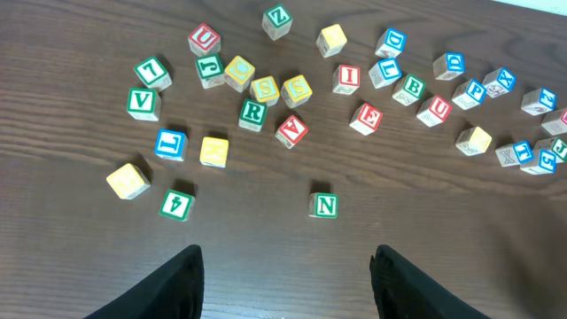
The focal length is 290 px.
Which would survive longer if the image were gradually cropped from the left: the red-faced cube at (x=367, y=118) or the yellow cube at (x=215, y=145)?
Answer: the red-faced cube
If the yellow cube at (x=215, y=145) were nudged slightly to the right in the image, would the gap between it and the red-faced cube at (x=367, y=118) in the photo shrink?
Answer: yes
